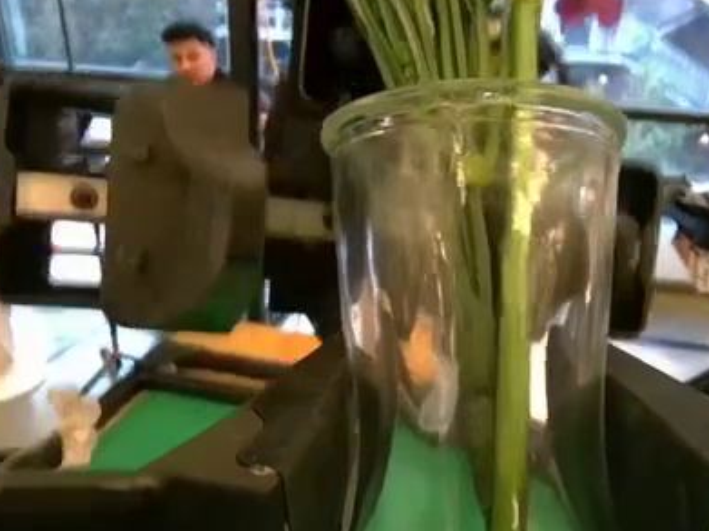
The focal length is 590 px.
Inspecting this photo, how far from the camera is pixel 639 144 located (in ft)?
9.840

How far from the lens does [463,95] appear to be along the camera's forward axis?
0.289 ft

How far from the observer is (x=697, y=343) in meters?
2.261

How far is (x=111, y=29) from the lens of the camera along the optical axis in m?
3.254

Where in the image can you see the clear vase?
(475, 289)

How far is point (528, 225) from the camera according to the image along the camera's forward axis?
0.086 meters

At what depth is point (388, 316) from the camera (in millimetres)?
91

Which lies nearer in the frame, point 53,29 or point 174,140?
point 174,140

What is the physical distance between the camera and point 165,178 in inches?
5.15

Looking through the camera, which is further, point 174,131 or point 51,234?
point 51,234

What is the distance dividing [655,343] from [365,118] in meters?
2.509

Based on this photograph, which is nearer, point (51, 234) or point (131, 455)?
point (51, 234)

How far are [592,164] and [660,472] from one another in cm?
4.7

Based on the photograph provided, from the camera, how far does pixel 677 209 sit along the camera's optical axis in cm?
276.0

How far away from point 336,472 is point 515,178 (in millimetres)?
49

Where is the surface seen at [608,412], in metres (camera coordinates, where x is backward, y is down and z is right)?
(-0.084, 0.022, 0.038)

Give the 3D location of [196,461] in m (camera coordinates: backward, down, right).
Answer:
(-0.066, 0.021, -0.017)
